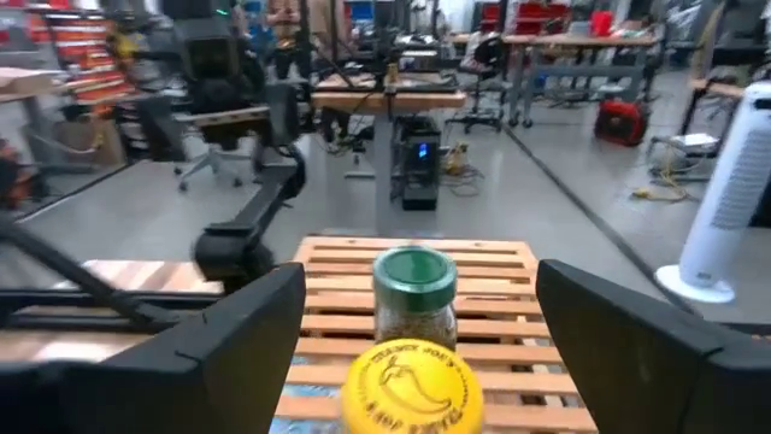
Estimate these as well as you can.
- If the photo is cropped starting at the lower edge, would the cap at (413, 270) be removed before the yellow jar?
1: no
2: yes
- 1
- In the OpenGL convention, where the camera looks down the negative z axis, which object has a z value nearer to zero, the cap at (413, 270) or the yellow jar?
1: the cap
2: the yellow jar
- 2
